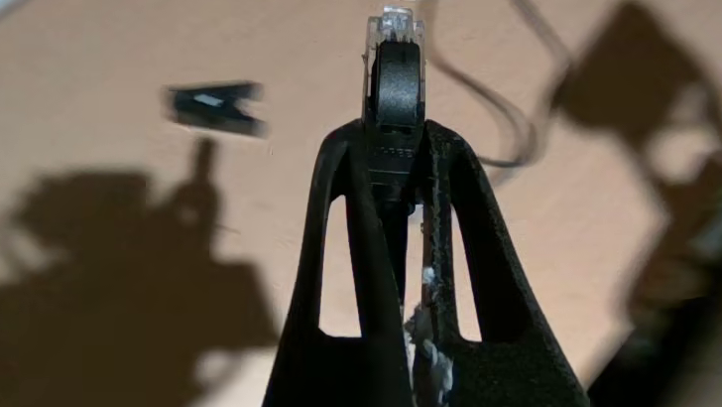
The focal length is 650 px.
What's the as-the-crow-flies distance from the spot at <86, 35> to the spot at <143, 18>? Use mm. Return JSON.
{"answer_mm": 41}
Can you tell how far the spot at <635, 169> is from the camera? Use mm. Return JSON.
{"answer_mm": 476}
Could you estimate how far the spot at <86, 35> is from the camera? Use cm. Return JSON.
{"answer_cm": 43.9}
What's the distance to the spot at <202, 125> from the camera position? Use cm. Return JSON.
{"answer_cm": 43.2}
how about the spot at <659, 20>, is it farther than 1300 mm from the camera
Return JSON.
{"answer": false}
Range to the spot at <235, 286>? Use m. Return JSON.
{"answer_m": 0.406}
